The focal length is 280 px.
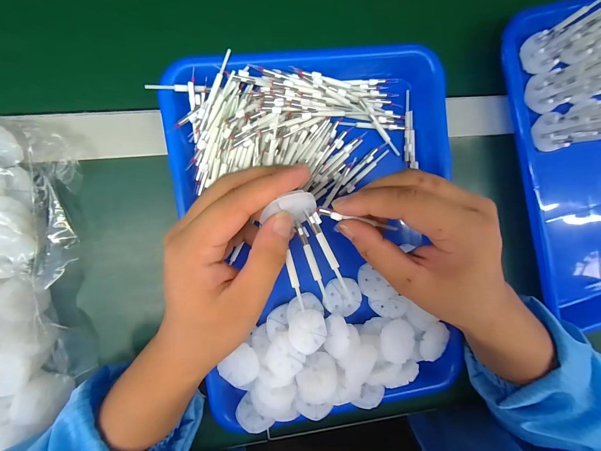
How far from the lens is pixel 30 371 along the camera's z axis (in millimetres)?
232

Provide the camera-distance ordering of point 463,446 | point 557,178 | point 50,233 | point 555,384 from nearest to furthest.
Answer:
point 555,384
point 50,233
point 463,446
point 557,178

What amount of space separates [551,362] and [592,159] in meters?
0.24

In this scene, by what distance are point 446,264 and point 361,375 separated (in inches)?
5.77

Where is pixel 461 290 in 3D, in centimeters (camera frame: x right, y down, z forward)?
(10.5, 4.3, 18.1)

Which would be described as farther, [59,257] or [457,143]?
[457,143]

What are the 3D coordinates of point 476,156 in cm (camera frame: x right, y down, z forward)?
(18.9, -7.4, 29.9)

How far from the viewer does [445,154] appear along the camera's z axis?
261mm

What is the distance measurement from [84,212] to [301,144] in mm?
202

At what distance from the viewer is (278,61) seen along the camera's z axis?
23.6 cm

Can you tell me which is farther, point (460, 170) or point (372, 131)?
point (460, 170)

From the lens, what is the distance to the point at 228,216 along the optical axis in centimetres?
15.7

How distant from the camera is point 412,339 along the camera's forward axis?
0.27 m

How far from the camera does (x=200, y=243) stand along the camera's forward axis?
0.16 metres

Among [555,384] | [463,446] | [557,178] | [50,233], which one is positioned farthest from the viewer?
[557,178]

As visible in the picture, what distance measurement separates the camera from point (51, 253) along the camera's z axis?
0.24 m

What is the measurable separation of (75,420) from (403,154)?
1.125 feet

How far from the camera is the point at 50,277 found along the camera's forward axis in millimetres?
234

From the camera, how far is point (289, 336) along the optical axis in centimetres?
25.0

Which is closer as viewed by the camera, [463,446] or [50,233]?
[50,233]

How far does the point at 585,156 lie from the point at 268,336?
389 mm

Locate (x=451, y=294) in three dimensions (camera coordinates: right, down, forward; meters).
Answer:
(0.101, 0.046, 0.186)

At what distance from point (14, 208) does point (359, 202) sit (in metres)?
0.27
